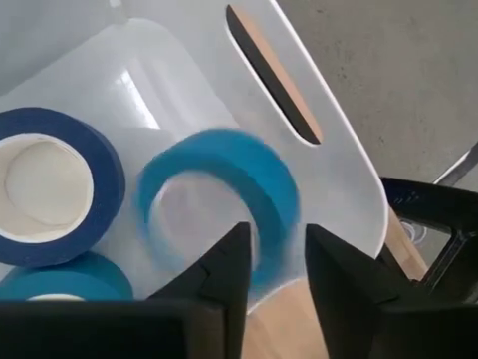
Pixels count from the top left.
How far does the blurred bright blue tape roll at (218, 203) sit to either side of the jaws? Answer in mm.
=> The lateral move that lines the hand up with the blurred bright blue tape roll at (218, 203) is 24mm to the left.
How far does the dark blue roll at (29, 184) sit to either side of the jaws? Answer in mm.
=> The lateral move that lines the hand up with the dark blue roll at (29, 184) is 110mm to the left.
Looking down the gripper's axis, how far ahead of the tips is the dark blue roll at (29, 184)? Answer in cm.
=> Along where the gripper points, the separation between its tips and the dark blue roll at (29, 184) is 4.0cm.
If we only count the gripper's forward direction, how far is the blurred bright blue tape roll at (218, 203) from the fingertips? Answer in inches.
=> To be level with the blurred bright blue tape roll at (218, 203), the gripper must still advance 1.4in.
